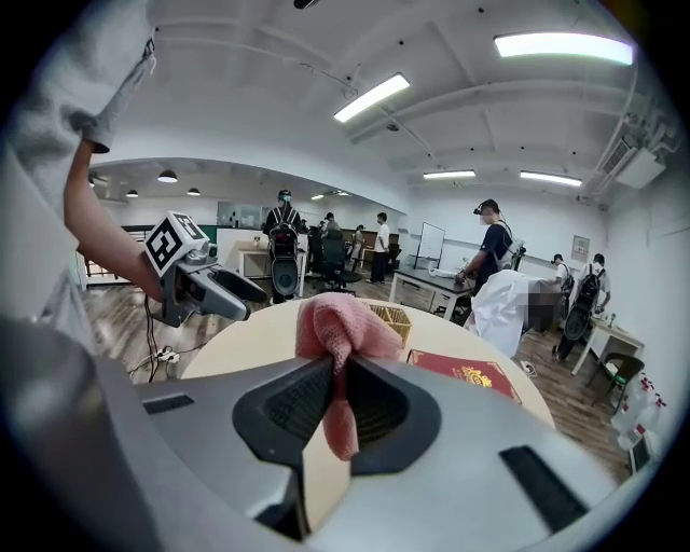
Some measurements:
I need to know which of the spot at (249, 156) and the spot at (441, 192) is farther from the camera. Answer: spot at (441, 192)
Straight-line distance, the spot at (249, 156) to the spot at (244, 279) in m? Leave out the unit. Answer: 3.36
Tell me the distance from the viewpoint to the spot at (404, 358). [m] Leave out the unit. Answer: 0.44
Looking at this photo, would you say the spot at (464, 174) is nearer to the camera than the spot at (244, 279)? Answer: No
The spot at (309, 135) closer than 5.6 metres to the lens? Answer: Yes
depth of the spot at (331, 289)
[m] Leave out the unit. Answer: 3.17
